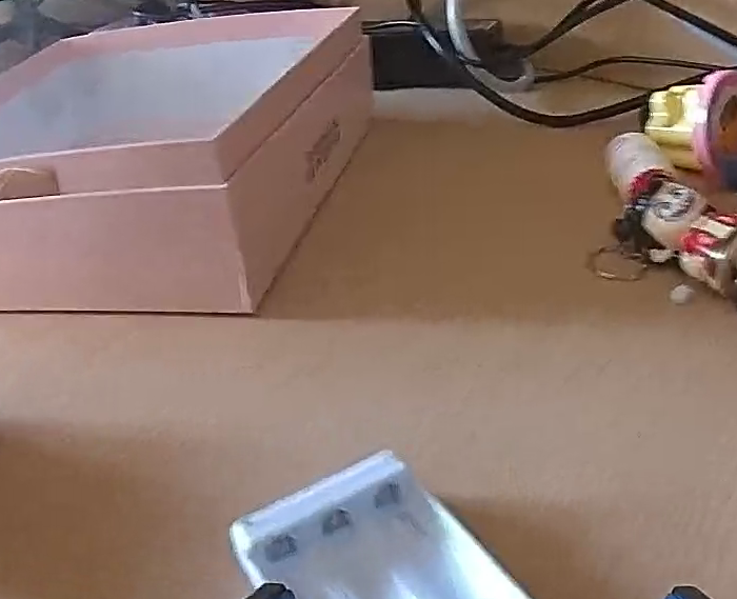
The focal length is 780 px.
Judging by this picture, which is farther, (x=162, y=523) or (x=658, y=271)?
(x=658, y=271)

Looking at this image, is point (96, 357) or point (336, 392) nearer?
point (336, 392)

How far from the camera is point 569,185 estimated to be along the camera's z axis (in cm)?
35.1

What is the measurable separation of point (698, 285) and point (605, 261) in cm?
3.7

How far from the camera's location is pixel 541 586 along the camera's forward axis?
6.91 inches

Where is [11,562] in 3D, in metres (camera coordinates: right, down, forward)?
(-0.105, 0.070, 0.200)

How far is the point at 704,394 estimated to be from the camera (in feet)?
0.743

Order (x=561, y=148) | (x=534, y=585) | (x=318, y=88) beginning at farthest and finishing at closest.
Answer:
1. (x=561, y=148)
2. (x=318, y=88)
3. (x=534, y=585)

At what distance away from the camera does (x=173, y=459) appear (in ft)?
0.750

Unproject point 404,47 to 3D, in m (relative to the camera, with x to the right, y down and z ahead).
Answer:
(0.019, -0.155, 0.469)

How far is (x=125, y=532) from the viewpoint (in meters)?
0.206

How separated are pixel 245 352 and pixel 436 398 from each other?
0.071 metres

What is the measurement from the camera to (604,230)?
31.5 cm

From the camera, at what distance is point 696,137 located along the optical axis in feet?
1.064

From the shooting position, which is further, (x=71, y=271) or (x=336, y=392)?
(x=71, y=271)

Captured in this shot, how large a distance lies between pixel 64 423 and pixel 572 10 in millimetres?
379

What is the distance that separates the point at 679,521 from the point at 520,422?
0.185 feet

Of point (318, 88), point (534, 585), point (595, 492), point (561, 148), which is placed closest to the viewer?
point (534, 585)

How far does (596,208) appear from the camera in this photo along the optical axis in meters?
0.331

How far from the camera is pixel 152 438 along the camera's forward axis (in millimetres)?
237

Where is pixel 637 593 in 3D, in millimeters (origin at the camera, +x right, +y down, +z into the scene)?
(64, 69, 170)

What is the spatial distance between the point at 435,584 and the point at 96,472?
0.419 feet

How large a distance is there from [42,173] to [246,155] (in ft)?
0.253
